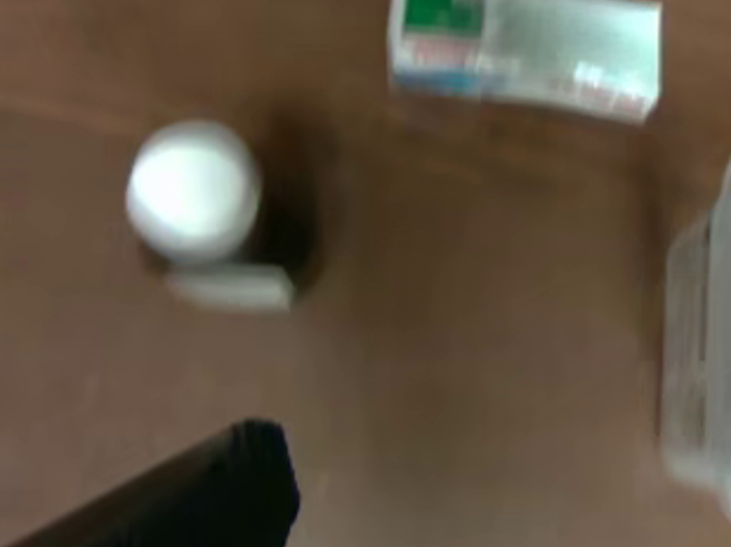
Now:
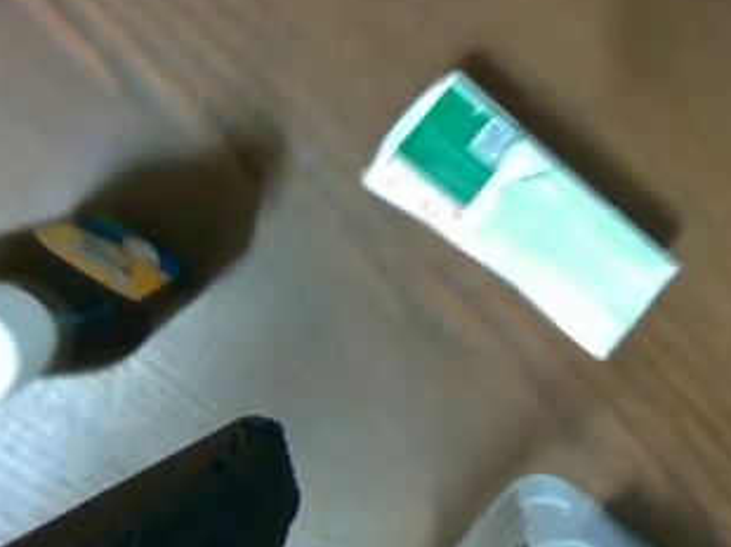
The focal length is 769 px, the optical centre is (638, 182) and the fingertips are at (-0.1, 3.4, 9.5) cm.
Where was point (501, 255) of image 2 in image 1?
[530, 68]
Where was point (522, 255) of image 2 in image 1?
[546, 55]
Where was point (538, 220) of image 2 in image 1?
[538, 17]
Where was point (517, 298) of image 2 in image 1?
[564, 114]
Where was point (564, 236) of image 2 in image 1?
[565, 20]
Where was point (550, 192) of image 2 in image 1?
out of view
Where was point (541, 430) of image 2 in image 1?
[655, 202]
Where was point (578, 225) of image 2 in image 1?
[569, 6]
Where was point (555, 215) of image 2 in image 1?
[547, 8]
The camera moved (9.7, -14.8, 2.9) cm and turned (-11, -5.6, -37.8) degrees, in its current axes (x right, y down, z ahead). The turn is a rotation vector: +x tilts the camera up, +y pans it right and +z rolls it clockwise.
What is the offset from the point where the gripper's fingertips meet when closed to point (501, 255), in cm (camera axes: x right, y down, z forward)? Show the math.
In image 1: (530, 68)
Lens distortion: small
With the camera's turn undone = (530, 68) rotated by (11, 5.6, 37.8) degrees = (743, -99)
Shift in y = -99 - 255 = -354 px
Pixels from centre = -99 - 182 = -281 px
Depth = (focal length * move down - pixels from centre * move ahead) / shift = (769 * (-14.8) - (-281) * 2.9) / (-354) = (-11381.2 - (-814.9)) / (-354) = -10566.3 / (-354) = 29.8 cm
Right of the camera = (x - centre x) * depth / focal length = (501 - 638) * 29.8 / 769 = -5.3 cm
Down from the camera = (y - centre y) * depth / focal length = (255 - 182) * 29.8 / 769 = 2.8 cm
Offset = (right, down, depth) - fingertips = (-5.3, 2.8, 29.8) - (-0.1, 3.4, 9.5) = (-5.2, -0.6, 20.3) cm
If I closed now, would that point be between the fingertips? no
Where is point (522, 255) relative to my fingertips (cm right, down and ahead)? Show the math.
In image 1: (546, 55)
Lens distortion: small
With the camera's turn undone = (546, 55) rotated by (11, 5.6, 37.8) degrees = (764, -100)
Shift in y = -100 - 255 = -355 px
Pixels from centre = -100 - 182 = -282 px
Depth = (focal length * move down - pixels from centre * move ahead) / shift = (769 * (-14.8) - (-282) * 2.9) / (-355) = (-11381.2 - (-817.8)) / (-355) = -10563.4 / (-355) = 29.8 cm
Right of the camera = (x - centre x) * depth / focal length = (522 - 638) * 29.8 / 769 = -4.5 cm
Down from the camera = (y - centre y) * depth / focal length = (255 - 182) * 29.8 / 769 = 2.8 cm
Offset = (right, down, depth) - fingertips = (-4.5, 2.8, 29.8) - (-0.1, 3.4, 9.5) = (-4.4, -0.6, 20.3) cm
If I closed now, would that point be between the fingertips? no
